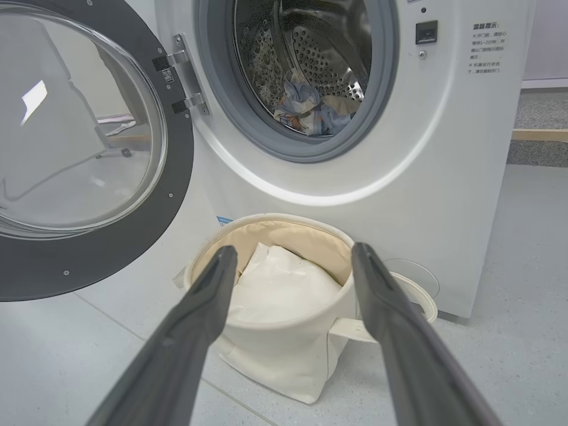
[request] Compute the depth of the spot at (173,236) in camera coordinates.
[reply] 40.3 inches
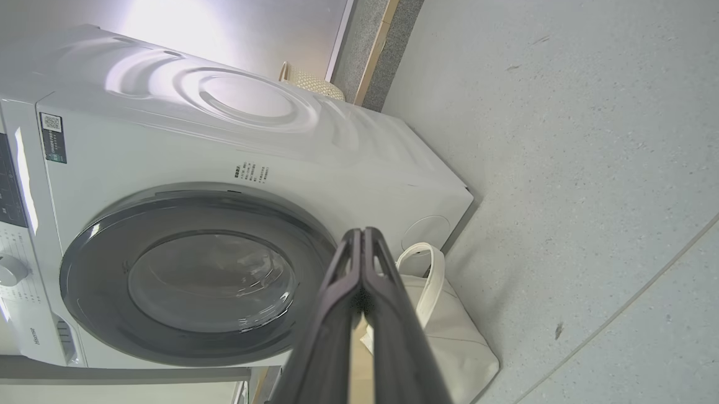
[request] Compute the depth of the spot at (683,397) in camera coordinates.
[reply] 12.4 inches
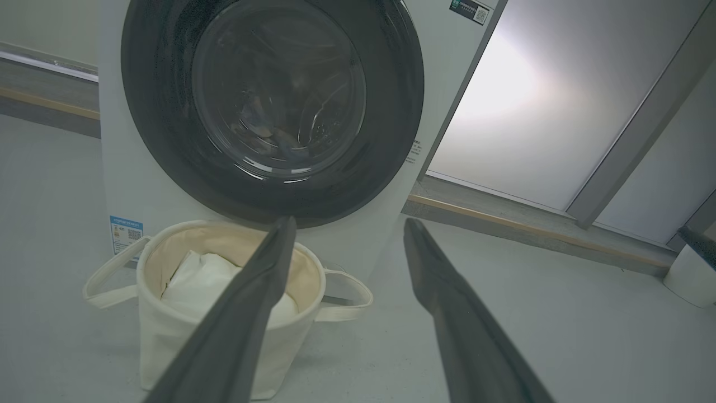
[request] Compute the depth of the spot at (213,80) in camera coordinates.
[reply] 19.4 inches
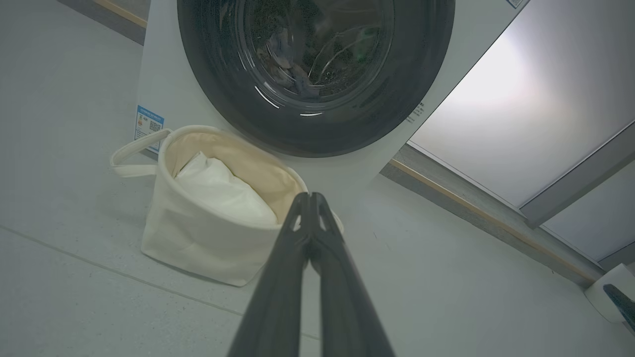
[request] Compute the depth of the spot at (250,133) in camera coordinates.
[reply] 21.9 inches
